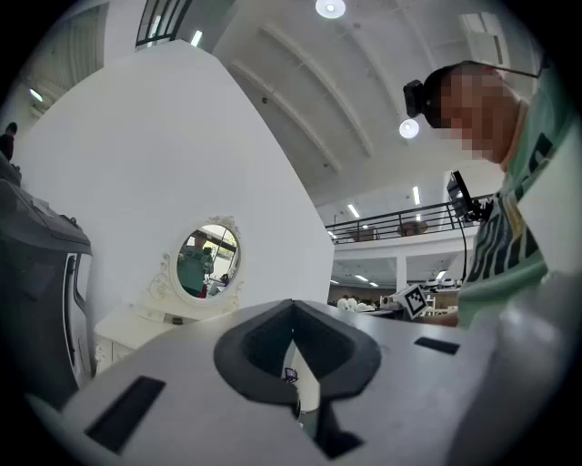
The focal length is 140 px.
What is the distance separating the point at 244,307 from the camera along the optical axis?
1.048 m

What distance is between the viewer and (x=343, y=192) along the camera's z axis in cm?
555.4

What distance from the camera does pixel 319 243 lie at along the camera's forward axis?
205.9cm

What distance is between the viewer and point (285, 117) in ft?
14.387

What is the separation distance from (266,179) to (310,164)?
4.871 m

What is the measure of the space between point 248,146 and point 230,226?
0.923 meters

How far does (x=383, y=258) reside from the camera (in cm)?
353.6

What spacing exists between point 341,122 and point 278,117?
2386 millimetres

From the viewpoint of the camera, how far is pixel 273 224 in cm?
143.2

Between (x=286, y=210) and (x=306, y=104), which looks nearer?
(x=286, y=210)

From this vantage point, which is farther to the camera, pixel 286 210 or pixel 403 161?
pixel 403 161

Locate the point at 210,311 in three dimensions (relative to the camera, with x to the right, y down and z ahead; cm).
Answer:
(-59.6, 58.2, 84.9)

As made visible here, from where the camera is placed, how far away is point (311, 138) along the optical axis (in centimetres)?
477.4

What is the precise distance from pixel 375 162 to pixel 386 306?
20.329 feet

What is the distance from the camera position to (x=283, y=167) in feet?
5.582

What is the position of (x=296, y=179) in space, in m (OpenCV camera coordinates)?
(0.074, -0.753, 1.884)

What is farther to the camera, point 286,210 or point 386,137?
point 386,137
